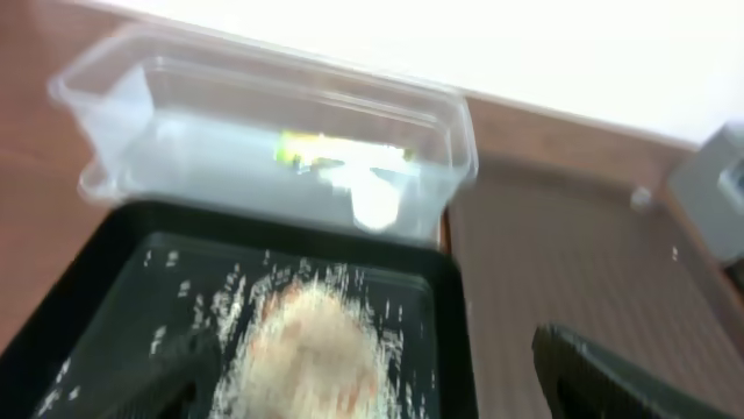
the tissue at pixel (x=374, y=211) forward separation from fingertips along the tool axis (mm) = 219
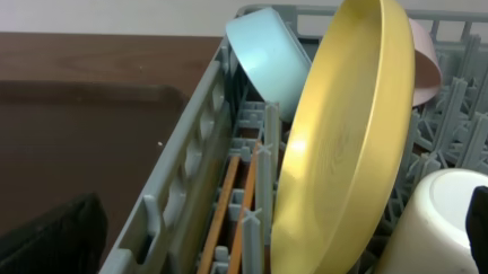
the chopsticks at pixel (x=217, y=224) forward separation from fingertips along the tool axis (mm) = 130
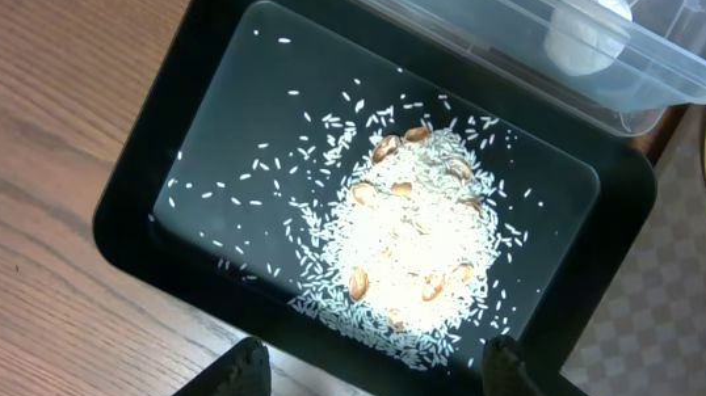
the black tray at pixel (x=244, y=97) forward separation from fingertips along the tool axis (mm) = 195
